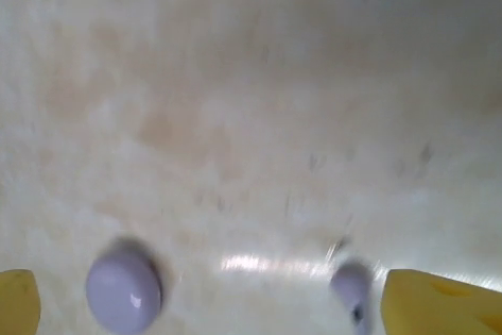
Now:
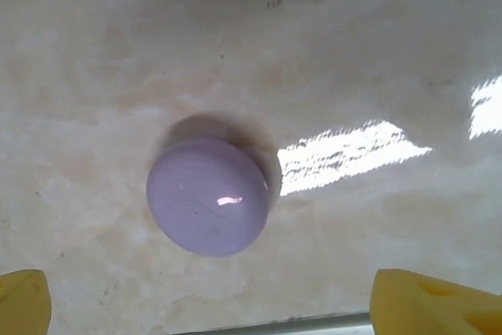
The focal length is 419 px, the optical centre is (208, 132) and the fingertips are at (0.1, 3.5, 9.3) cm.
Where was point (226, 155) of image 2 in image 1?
[143, 273]
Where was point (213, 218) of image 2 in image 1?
[122, 309]
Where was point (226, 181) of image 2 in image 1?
[137, 289]
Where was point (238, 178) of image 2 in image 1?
[144, 290]
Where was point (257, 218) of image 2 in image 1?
[148, 319]
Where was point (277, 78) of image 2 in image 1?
[187, 239]
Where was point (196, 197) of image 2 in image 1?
[115, 291]
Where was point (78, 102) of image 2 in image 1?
[72, 194]
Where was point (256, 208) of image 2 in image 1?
[149, 313]
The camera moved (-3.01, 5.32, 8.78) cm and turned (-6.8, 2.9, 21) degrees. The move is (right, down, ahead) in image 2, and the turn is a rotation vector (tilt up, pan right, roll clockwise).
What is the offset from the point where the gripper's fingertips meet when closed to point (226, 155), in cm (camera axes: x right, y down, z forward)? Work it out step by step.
In image 1: (143, 273)
Lens distortion: small
Corrected for the turn = (143, 273) rotated by (6.8, -2.9, -21) degrees = (169, 238)
Shift in y = 238 - 155 = 83 px
Pixels from centre = 238 - 132 = 106 px
Depth = (focal length · move down - pixels from centre · move ahead) / shift = (419 · 5.32 - 106 · 8.78) / 83 = (2229.08 - 930.68) / 83 = 1298.4 / 83 = 15.6 cm
Right of the camera = (x - centre x) · depth / focal length = (226 - 208) · 15.6 / 419 = 0.7 cm
Down from the camera = (y - centre y) · depth / focal length = (155 - 132) · 15.6 / 419 = 0.9 cm
Offset = (right, down, depth) - fingertips = (0.7, 0.9, 15.6) - (0.1, 3.5, 9.3) = (0.6, -2.6, 6.3) cm
Would the fingertips close on that exact spot? no
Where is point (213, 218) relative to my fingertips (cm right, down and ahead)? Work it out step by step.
In image 1: (122, 309)
Lens distortion: small
Corrected for the turn = (122, 309) rotated by (6.8, -2.9, -21) degrees = (163, 277)
Shift in y = 277 - 218 = 59 px
Pixels from centre = 277 - 132 = 145 px
Depth = (focal length · move down - pixels from centre · move ahead) / shift = (419 · 5.32 - 145 · 8.78) / 59 = (2229.08 - 1273.1) / 59 = 955.98 / 59 = 16.2 cm
Right of the camera = (x - centre x) · depth / focal length = (213 - 208) · 16.2 / 419 = 0.2 cm
Down from the camera = (y - centre y) · depth / focal length = (218 - 132) · 16.2 / 419 = 3.3 cm
Offset = (right, down, depth) - fingertips = (0.2, 3.3, 16.2) - (0.1, 3.5, 9.3) = (0.1, -0.2, 6.9) cm
Would the fingertips close on that exact spot? no
